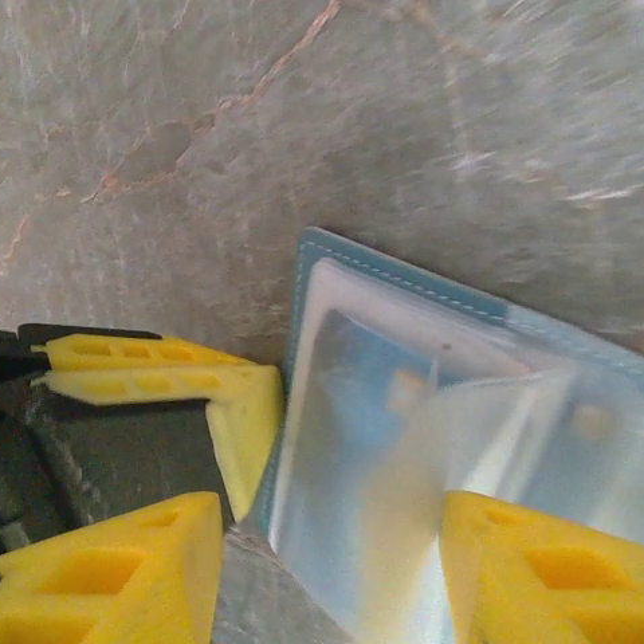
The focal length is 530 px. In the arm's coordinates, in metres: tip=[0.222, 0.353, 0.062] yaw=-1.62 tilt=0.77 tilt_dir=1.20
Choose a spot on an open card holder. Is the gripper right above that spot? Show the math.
Open card holder: pixel (431, 389)
Going straight down, the gripper lands at: (434, 448)
Offset right in the image ≈ -0.002 m
Offset up in the image ≈ 0.014 m
Image right, in the arm's axes = (cos(yaw), sin(yaw)) = (cos(-1.62), sin(-1.62)) = (-0.049, -0.999)
Image up, in the arm's axes = (-sin(yaw), cos(yaw)) = (0.999, -0.049)
Move = offset right * image right + offset up * image up = -0.002 * (-0.049, -0.999) + 0.014 * (0.999, -0.049) = (0.014, 0.001) m
New position = tip + move = (0.222, 0.353) + (0.014, 0.001) = (0.236, 0.354) m
Length of the move = sqrt(0.014^2 + 0.001^2) = 0.014 m
Lined up (within 0.02 m)? 0.014 < 0.02, so yes
